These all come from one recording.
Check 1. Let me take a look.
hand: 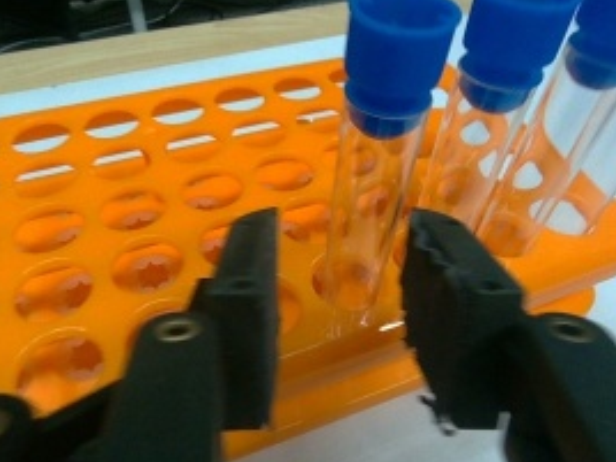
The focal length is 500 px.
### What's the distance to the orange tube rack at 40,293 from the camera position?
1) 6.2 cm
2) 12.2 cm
2

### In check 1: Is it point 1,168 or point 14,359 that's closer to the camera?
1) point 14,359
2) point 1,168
1

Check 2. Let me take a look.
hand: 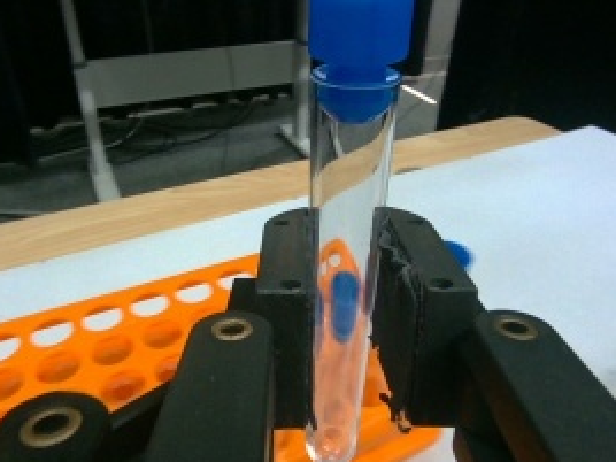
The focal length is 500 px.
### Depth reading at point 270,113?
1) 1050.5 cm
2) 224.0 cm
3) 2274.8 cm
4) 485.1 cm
2

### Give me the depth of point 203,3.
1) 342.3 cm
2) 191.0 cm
2

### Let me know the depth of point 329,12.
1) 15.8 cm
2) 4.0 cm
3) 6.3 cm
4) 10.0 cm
3

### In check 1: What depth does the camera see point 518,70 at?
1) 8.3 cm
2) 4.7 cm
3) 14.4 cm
1

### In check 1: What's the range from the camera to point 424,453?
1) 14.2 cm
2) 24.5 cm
1

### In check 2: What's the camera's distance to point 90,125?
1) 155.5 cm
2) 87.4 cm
1

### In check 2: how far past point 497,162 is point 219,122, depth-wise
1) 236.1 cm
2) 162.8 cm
2

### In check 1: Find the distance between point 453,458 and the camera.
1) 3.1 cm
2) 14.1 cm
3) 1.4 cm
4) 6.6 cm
2

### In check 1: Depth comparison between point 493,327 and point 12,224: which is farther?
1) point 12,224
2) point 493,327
1

